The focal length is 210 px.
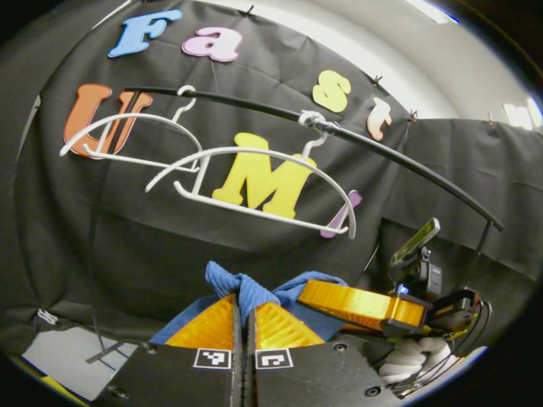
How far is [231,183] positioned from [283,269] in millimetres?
447

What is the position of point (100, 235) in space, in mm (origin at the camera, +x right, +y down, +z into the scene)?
(-575, 128, 519)

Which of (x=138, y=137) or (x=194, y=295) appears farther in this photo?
(x=194, y=295)

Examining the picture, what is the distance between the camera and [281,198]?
2.399 feet

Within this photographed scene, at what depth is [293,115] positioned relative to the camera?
28.2 cm

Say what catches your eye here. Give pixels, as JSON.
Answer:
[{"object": "bare hangers", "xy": [248, 180]}]

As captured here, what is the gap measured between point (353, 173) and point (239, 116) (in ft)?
1.72

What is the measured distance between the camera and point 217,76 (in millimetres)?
573

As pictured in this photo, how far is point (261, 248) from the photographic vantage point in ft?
2.47

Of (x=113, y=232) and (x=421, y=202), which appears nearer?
(x=113, y=232)

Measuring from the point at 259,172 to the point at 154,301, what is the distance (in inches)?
28.10

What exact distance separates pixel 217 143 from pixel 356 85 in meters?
0.75

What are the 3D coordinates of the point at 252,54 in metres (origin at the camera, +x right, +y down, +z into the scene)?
(-0.049, -0.640, 0.592)

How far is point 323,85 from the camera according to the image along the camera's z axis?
2.390ft

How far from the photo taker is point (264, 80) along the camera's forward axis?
64.1cm

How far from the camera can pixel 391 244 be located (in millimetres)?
921

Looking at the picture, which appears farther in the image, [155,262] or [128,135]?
[155,262]

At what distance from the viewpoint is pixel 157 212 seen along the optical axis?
0.59 metres
